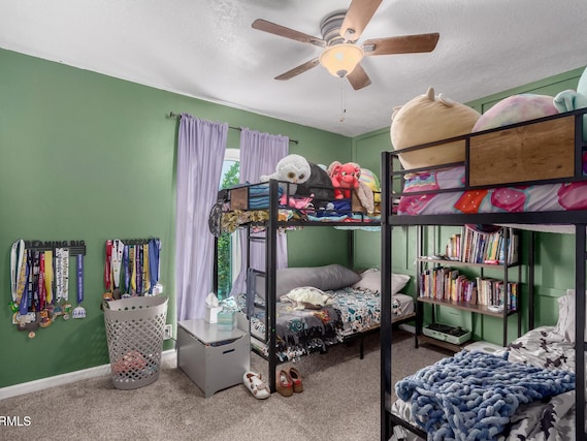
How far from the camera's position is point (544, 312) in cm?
301

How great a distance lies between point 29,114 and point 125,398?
2.29 metres

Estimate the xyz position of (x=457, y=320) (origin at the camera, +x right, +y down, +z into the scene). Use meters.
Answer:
(1.81, 1.11, 3.63)

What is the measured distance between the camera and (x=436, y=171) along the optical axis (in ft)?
4.45

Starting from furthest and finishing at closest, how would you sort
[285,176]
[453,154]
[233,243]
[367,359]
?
1. [233,243]
2. [367,359]
3. [285,176]
4. [453,154]

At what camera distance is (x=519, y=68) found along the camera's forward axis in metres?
2.82

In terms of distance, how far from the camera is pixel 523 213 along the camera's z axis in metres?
1.11

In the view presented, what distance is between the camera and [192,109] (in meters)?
3.30

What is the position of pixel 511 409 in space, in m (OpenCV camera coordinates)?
(0.76, 0.66, 1.15)

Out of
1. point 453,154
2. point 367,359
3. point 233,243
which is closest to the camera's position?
point 453,154

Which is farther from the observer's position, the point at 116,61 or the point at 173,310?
the point at 173,310

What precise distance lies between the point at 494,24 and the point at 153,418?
3.46 meters

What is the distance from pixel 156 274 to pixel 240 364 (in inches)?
44.8

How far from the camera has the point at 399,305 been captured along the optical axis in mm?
3619

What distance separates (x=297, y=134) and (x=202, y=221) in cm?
175

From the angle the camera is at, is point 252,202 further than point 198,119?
No

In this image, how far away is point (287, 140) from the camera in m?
3.99

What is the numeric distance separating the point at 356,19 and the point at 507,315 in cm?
276

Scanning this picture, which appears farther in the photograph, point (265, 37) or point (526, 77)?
point (526, 77)

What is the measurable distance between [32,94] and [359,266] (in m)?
4.08

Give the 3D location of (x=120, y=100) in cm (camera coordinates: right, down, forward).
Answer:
(-156, -107, 289)

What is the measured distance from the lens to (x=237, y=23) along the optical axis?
7.05 feet

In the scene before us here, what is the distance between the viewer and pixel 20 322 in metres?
2.44
